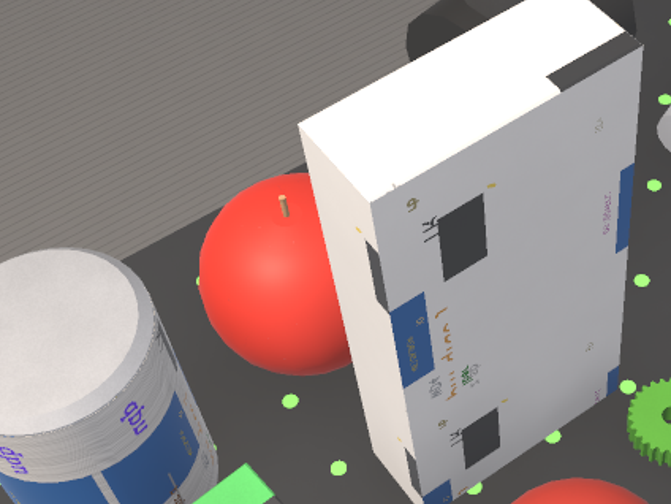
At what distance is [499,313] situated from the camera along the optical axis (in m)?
0.421

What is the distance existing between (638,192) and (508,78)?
0.229 m

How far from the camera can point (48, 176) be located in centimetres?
183.5

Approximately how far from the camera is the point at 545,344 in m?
0.453

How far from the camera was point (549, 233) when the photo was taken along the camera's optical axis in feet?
1.332

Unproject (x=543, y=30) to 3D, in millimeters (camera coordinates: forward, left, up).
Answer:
(375, -60, 64)

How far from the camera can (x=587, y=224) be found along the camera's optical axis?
1.363 ft

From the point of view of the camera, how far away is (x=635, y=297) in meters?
0.541

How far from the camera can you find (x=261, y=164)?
179.8cm

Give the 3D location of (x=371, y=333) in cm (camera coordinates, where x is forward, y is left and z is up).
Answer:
(41.6, -1.1, -2.6)

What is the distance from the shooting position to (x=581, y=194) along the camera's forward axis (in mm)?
401
